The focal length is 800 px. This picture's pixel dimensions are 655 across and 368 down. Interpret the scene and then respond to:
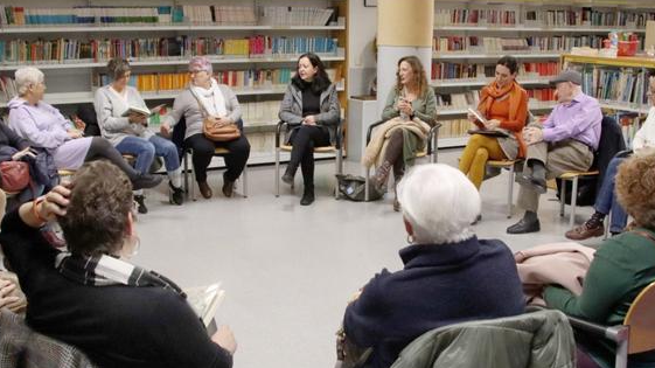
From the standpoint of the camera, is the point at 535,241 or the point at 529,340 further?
the point at 535,241

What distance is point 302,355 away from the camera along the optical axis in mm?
3879

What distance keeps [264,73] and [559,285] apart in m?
6.81

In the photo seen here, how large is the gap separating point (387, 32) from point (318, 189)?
1969 millimetres

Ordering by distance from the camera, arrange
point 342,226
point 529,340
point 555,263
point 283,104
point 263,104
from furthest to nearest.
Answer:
1. point 263,104
2. point 283,104
3. point 342,226
4. point 555,263
5. point 529,340

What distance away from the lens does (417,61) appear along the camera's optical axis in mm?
7174

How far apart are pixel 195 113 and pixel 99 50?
5.35ft

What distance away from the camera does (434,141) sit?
7543mm

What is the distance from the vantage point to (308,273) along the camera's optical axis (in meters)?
5.15

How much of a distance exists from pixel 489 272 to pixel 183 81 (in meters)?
7.05

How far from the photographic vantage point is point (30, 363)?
1982mm

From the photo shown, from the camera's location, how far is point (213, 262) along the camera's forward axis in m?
5.39

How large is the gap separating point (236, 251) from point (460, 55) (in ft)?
18.9

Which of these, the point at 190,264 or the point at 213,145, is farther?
the point at 213,145

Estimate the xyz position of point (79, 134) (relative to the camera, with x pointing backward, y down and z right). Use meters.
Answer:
(-6.50, -0.40, -2.00)

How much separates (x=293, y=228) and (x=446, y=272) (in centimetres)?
426

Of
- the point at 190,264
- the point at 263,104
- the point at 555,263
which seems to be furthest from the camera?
the point at 263,104

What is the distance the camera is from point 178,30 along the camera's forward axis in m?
8.76

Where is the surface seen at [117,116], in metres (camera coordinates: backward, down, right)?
(-6.87, -0.58, -1.79)

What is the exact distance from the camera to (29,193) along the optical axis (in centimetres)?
569

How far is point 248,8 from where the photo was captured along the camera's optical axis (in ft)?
29.5

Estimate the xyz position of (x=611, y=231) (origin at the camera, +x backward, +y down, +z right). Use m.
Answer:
(-5.79, 0.35, 2.06)

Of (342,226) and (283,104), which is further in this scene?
(283,104)
